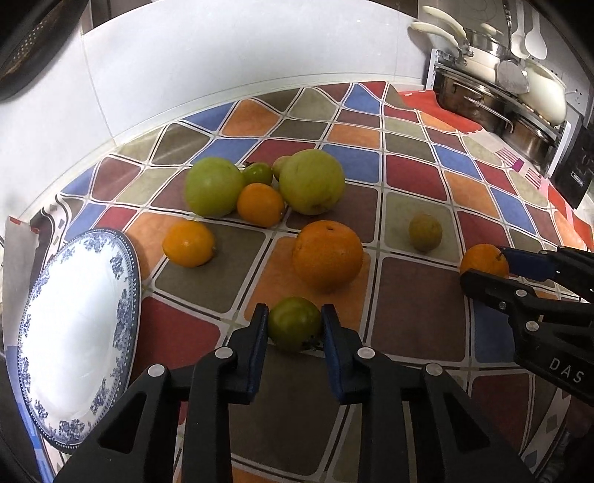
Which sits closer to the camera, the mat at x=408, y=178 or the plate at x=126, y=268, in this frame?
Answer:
The plate.
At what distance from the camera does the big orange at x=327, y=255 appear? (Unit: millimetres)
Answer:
117mm.
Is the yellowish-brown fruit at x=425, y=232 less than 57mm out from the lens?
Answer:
No.
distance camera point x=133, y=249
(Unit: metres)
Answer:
0.149m.
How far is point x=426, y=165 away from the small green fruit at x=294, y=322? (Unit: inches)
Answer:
9.6in.
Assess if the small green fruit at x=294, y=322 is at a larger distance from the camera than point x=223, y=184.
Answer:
No.
